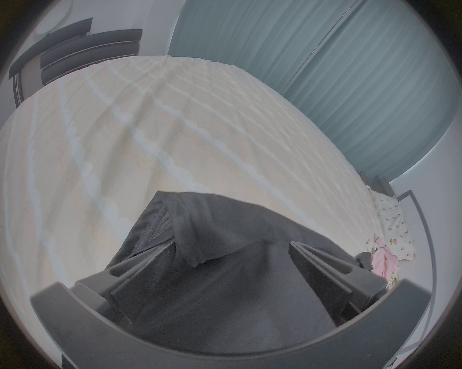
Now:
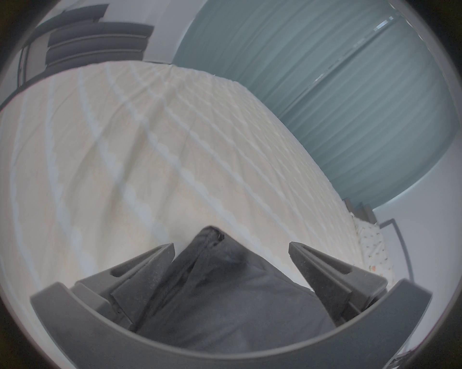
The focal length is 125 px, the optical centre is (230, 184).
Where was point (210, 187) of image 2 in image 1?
[211, 134]
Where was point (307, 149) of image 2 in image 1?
[314, 124]
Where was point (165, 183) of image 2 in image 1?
[170, 130]
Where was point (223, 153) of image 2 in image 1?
[223, 113]
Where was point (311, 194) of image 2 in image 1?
[320, 157]
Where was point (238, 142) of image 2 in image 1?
[237, 107]
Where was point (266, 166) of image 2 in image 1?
[268, 126]
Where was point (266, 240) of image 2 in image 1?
[273, 184]
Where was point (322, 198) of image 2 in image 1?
[333, 165]
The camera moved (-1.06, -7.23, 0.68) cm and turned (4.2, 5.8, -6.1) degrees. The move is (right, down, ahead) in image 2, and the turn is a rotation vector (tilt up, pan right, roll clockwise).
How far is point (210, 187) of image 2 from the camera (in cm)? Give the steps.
Match in image 1: (211, 134)
Lens distortion: small
Corrected for the turn = (211, 134) rotated by (-4.2, -5.8, 6.1) degrees = (203, 141)
Parallax in y = 141 - 187 = -46 px
Pixels from centre = 141 - 184 = -43 px
Depth = (focal length · move down - pixels from centre · move ahead) / parallax = (125 · (-7.23) - (-43) · 0.68) / (-46) = (-903.75 - (-29.24)) / (-46) = -874.51 / (-46) = 19.0 cm
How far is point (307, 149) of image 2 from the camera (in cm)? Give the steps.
Match in image 1: (314, 124)
Lens distortion: too large to triangulate
Depth ≈ 117.0 cm
